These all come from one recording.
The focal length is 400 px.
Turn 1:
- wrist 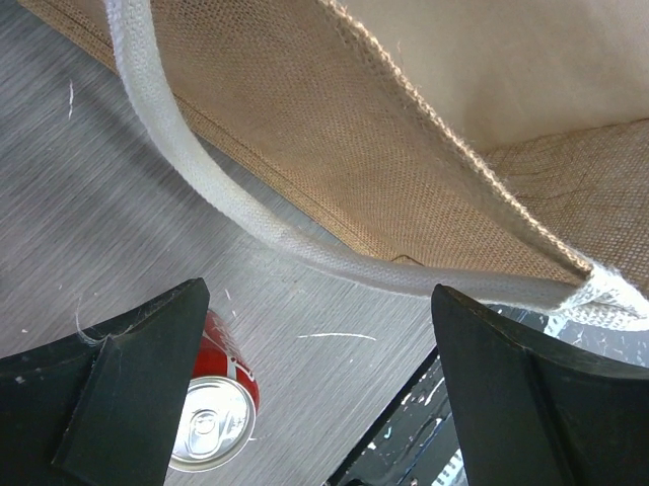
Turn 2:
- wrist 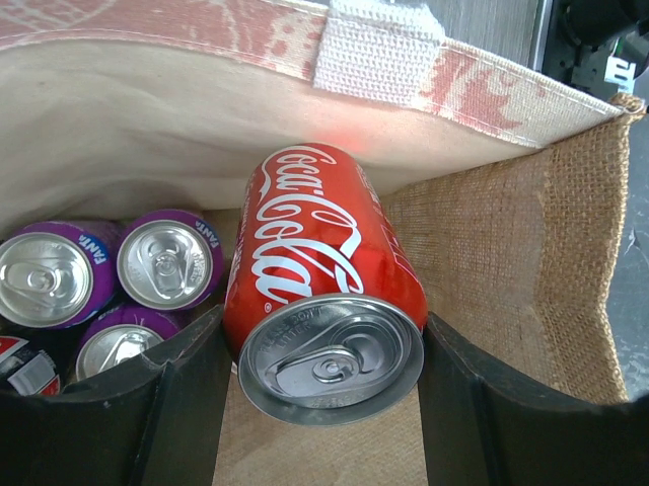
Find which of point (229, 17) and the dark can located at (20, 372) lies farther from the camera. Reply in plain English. Ranking point (229, 17) and the dark can located at (20, 372) by depth, the farther comes out as point (229, 17).
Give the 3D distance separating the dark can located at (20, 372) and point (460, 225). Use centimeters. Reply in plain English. The actual distance between the dark can located at (20, 372) and point (460, 225) is close to 21.1 cm.
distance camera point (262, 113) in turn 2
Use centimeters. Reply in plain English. The distance between the lens and point (262, 113) in turn 2 is 16.0 cm.
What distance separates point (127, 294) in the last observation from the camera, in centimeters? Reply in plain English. The range from the camera to point (127, 294) in the last observation is 23.7 cm.
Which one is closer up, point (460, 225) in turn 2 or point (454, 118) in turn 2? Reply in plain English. Of point (460, 225) in turn 2 and point (454, 118) in turn 2, the camera is closer to point (454, 118) in turn 2.
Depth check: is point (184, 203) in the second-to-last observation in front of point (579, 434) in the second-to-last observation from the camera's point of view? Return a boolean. False
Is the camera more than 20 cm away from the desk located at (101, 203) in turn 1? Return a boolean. True
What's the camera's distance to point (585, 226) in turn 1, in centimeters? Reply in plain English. From where the picture was taken, point (585, 226) in turn 1 is about 21.8 cm away.
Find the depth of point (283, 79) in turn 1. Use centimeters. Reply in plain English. The distance between the lens and point (283, 79) in turn 1 is 17.9 cm.
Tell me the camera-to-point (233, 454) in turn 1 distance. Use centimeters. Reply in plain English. In camera coordinates, point (233, 454) in turn 1 has a depth of 21.6 cm.
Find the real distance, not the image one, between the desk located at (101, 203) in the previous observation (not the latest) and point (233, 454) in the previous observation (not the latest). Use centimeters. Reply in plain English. The 3D distance between the desk located at (101, 203) in the previous observation (not the latest) and point (233, 454) in the previous observation (not the latest) comes to 18.8 cm.
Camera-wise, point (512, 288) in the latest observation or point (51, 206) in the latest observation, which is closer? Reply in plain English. Out of point (512, 288) in the latest observation and point (51, 206) in the latest observation, closest to the camera is point (512, 288) in the latest observation.
